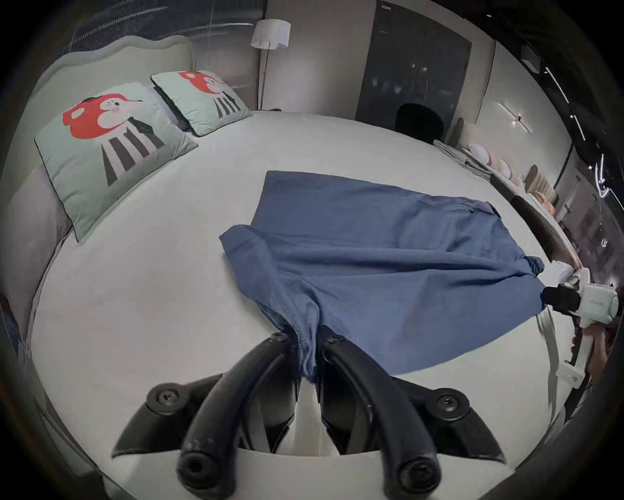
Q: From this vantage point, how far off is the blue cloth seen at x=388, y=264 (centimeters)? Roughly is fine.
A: The depth is 19 cm.
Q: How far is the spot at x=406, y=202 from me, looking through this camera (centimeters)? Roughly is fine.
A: It's about 30 cm away.
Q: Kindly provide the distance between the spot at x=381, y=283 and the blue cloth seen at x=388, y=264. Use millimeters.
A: Somewhere around 27 mm.
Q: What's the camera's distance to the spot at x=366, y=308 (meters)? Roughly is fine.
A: It's 0.16 m away.
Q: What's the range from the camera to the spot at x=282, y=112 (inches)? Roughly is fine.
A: The depth is 35 in.
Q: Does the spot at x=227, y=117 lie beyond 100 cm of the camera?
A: no
